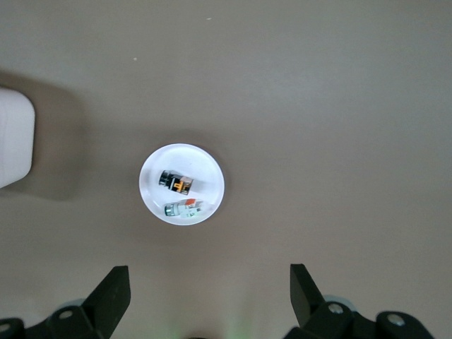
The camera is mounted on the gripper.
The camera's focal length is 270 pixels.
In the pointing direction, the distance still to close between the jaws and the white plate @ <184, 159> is forty-three centimetres.
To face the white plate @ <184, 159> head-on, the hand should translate eight centimetres to the left and three centimetres up.
